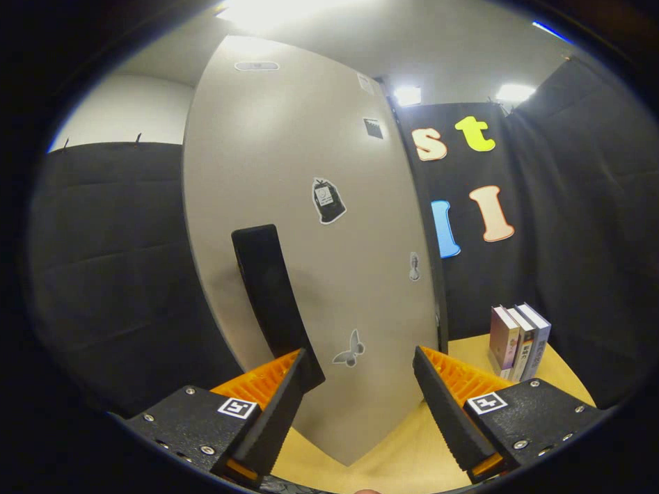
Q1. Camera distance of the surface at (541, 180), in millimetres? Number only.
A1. 688

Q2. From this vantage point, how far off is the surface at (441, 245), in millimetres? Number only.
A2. 953

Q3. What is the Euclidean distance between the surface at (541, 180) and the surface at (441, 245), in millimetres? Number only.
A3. 664

